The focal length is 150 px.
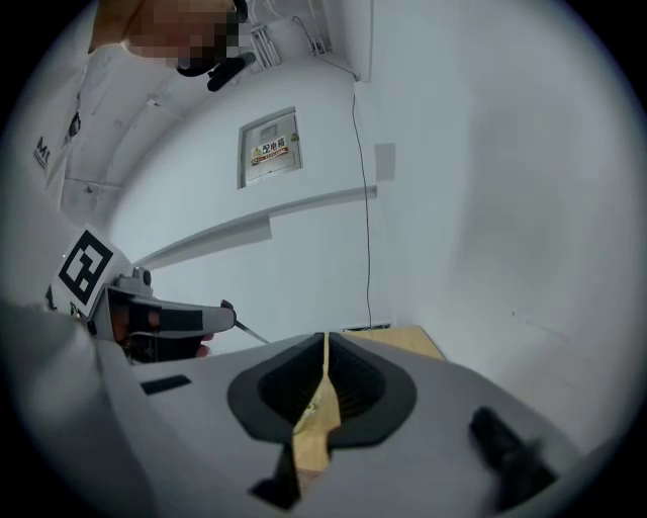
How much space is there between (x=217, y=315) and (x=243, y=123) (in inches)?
57.31

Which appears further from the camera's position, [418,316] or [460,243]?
[418,316]

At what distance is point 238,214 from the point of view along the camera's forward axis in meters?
0.891

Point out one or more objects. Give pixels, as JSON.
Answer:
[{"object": "spoon", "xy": [251, 333]}]

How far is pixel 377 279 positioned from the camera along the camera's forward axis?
82.1 cm

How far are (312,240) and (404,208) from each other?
519mm

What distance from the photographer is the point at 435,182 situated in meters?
0.395

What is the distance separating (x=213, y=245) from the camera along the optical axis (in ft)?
3.605

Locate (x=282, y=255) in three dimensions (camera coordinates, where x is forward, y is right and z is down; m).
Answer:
(0.906, -0.259, -0.012)

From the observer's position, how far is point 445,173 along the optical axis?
33.3cm

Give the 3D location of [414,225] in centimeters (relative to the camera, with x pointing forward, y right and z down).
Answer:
(60.9, 39.5, -14.3)

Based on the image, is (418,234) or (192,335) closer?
(192,335)

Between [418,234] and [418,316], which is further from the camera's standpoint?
[418,316]

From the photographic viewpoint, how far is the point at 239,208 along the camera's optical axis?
0.889 m

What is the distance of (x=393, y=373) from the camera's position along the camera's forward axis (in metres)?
0.053

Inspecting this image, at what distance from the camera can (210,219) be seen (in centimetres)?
94.2

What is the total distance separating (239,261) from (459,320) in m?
1.280

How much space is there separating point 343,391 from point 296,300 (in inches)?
34.25
